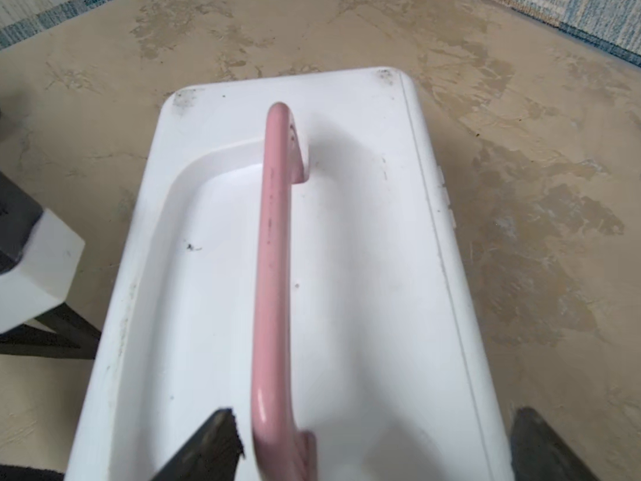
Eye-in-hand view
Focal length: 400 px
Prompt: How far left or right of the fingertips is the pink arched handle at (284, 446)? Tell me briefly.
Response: Maybe 1.9 cm left.

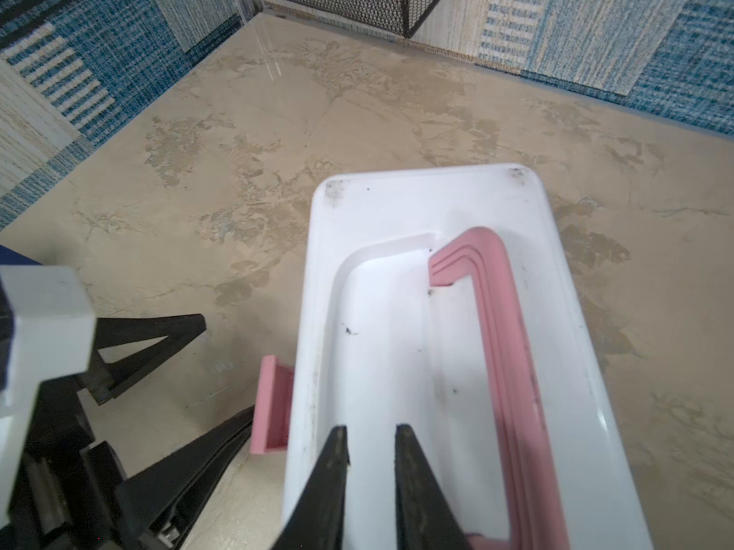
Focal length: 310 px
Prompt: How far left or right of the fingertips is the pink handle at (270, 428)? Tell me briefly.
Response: Maybe 5.5 cm left.

